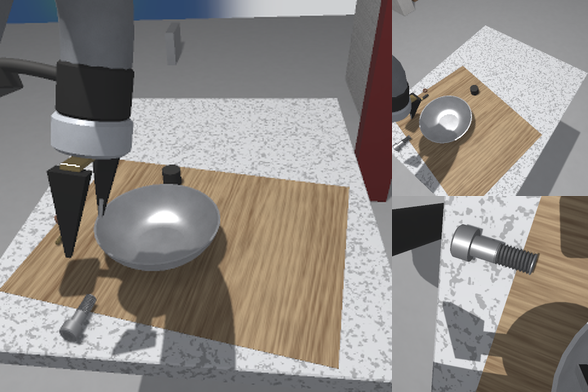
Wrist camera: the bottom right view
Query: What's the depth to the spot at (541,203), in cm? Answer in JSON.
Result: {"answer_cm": 26.6}
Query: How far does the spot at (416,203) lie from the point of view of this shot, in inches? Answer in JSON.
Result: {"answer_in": 46.1}
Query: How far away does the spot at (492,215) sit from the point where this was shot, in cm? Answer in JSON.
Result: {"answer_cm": 27.7}
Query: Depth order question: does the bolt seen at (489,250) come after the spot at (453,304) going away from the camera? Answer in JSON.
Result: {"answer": false}
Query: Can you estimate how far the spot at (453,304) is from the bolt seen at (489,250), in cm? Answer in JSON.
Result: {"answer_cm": 6.4}
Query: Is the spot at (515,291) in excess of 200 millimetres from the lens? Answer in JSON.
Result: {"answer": true}
